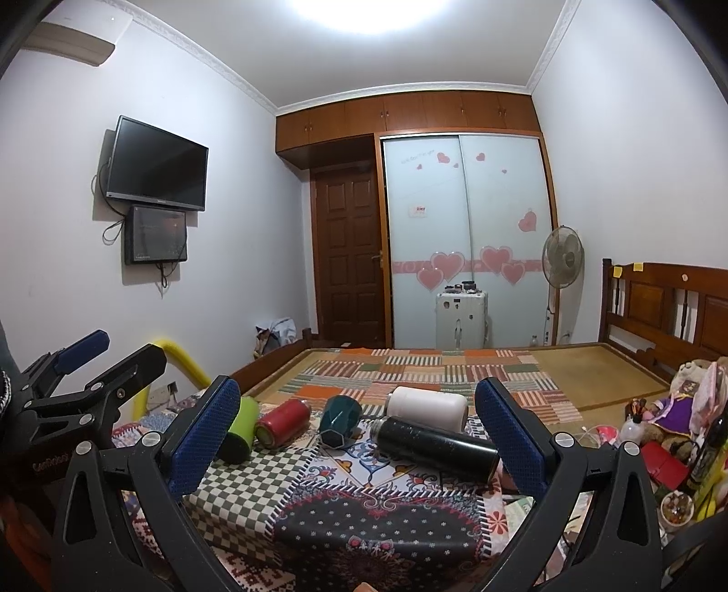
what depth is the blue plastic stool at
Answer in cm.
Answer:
This photo doesn't show any blue plastic stool.
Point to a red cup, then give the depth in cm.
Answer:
(283,422), 45.1 centimetres
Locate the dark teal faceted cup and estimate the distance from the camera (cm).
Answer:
(339,421), 44.1 centimetres
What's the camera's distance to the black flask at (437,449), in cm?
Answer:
around 34.5 centimetres
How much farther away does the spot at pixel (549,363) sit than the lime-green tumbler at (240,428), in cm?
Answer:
around 72.1 centimetres
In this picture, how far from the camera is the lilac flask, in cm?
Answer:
I'd need a view that shows the lilac flask, and this one doesn't.
